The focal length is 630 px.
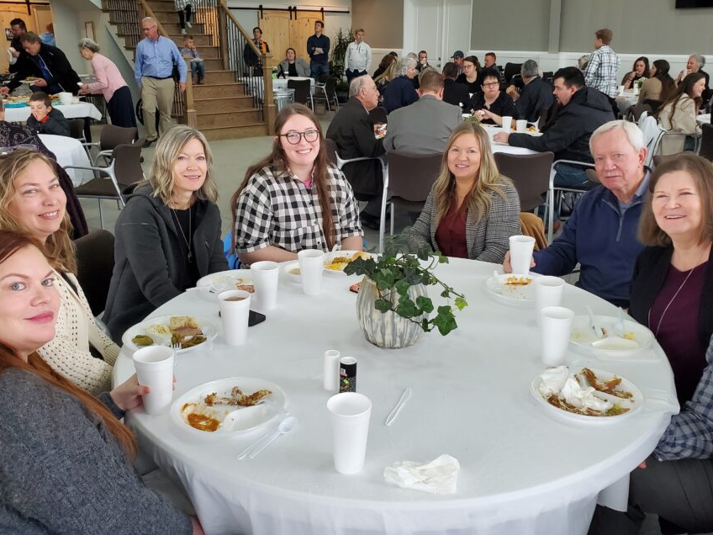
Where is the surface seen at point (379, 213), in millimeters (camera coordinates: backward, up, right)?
(-5159, 448, 192)

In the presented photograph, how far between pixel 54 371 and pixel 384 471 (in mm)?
646

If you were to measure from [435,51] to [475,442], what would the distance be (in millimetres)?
14289

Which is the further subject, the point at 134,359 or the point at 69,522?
the point at 134,359

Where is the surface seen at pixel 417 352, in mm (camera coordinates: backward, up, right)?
(-1606, -217, 157)

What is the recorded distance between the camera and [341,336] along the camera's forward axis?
1.70m

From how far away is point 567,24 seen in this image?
37.9 feet

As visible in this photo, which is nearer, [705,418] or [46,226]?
[705,418]

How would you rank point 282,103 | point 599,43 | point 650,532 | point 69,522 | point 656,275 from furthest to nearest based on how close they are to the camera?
point 282,103
point 599,43
point 656,275
point 650,532
point 69,522

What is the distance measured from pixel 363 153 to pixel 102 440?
392 centimetres

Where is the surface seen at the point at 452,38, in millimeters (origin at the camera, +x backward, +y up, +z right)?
(-13910, 5133, 2159)

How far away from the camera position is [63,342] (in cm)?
165

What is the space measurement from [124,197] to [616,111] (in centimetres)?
577

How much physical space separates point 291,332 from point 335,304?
24 centimetres

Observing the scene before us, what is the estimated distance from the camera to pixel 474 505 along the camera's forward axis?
3.49 ft

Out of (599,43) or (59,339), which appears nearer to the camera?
(59,339)

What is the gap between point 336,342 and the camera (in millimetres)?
1661

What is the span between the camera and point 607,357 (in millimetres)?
1554

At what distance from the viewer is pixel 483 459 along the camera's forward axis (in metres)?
1.17

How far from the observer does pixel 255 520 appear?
1.15 metres

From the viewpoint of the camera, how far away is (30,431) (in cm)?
101

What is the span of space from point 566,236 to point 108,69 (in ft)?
22.8

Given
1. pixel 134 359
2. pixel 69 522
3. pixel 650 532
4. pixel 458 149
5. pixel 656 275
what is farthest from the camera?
pixel 458 149
